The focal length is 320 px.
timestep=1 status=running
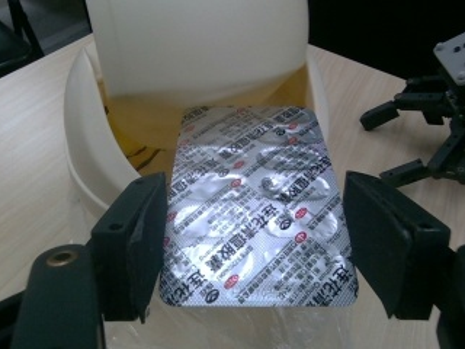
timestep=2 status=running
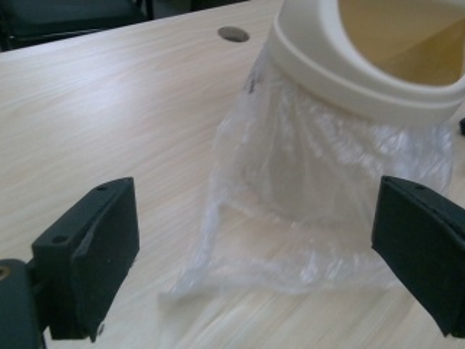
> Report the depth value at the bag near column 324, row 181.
Roughly 205 mm.
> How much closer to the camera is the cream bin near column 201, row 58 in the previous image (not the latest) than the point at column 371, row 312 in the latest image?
122 mm.
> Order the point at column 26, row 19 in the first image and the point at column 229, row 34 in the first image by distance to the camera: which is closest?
The point at column 229, row 34 in the first image.
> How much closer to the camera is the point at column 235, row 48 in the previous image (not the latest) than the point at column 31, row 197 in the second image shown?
130 mm.
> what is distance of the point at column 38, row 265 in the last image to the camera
Roughly 62 mm.
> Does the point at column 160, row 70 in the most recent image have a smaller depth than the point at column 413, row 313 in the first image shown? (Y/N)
N.
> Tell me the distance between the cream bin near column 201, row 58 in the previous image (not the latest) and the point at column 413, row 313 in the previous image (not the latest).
Roughly 100 mm.
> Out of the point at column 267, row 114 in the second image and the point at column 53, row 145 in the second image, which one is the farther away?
The point at column 53, row 145 in the second image.
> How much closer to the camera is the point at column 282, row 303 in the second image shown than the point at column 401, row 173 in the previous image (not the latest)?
78 mm.
